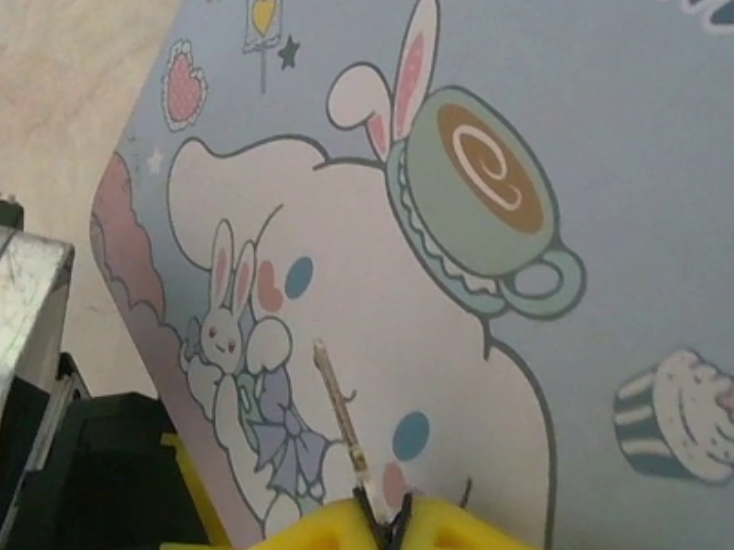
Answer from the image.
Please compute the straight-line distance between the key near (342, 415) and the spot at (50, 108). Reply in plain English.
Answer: About 33.5 centimetres, straight-line.
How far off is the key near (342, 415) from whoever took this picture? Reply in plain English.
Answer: Estimated at 11.1 centimetres.
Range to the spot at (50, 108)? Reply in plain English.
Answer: 38.1 centimetres from the camera.
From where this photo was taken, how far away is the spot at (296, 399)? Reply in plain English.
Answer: The camera is 12.1 centimetres from the spot at (296, 399).
